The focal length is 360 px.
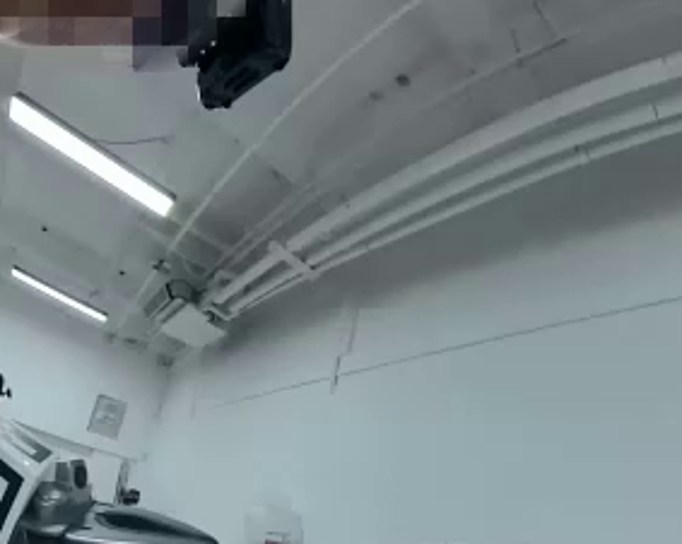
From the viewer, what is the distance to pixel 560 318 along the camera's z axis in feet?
4.175

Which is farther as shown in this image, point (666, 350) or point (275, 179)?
point (275, 179)

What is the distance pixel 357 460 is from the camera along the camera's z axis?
1664 millimetres

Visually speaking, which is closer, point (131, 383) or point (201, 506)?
point (201, 506)

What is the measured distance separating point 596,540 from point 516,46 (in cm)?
234.6

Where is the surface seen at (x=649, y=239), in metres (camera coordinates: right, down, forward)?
(1.209, -0.209, 1.163)

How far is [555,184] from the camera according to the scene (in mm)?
1729

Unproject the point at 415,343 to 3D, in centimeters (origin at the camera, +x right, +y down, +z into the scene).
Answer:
(37.3, 35.6, 181.6)

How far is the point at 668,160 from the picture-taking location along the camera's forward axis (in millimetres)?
1293

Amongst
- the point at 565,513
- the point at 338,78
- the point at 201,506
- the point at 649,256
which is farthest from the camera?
the point at 201,506

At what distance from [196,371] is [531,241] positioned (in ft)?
12.953

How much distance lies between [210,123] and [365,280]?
1.424 metres

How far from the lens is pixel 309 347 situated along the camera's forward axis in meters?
2.572

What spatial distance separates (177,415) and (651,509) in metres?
4.613

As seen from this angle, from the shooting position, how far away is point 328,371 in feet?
7.374

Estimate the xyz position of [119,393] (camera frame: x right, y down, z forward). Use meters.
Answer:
(-3.041, 1.431, 4.617)

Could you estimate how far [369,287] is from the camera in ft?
7.915

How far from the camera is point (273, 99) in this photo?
2245 mm

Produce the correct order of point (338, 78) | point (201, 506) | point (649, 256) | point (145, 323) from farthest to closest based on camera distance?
point (145, 323) → point (201, 506) → point (338, 78) → point (649, 256)

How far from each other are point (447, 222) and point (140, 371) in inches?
182.74

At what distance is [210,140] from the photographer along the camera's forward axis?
2.523 metres

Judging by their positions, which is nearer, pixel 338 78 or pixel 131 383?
pixel 338 78

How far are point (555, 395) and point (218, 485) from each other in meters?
2.670
